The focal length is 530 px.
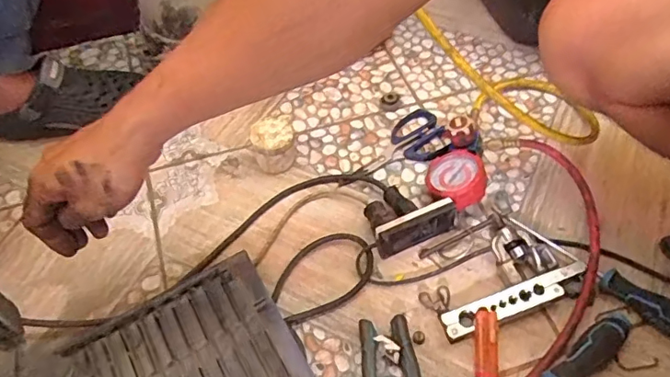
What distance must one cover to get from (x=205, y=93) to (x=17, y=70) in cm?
46.0

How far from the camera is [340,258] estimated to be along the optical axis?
62.7 cm

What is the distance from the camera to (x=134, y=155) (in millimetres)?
396

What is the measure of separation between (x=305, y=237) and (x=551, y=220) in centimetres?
30.6

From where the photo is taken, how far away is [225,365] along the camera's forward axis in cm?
52.6

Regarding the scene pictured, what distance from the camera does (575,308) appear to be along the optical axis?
0.574 meters

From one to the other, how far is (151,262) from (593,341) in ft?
1.624

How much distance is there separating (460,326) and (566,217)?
212 millimetres

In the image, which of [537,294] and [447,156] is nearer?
[537,294]

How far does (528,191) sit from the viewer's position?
2.253 feet

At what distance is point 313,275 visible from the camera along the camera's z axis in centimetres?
61.8

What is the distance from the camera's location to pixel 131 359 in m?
0.536

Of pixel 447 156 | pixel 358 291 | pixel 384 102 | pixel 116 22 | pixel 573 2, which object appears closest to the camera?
pixel 573 2

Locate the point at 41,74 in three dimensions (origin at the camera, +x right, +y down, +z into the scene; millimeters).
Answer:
(-370, -144, 681)

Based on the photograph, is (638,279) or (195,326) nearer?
(195,326)

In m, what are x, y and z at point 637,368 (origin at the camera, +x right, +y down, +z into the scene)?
(0.312, 0.186, 0.541)

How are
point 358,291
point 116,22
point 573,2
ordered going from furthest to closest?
point 116,22, point 358,291, point 573,2

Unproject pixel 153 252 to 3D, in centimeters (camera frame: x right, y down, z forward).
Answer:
(-21.9, 7.7, 64.2)

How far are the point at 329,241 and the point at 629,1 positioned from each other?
0.393 meters

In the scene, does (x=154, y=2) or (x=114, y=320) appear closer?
(x=114, y=320)

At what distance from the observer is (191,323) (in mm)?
552

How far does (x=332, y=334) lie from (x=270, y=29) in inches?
13.72

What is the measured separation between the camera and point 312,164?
2.360ft
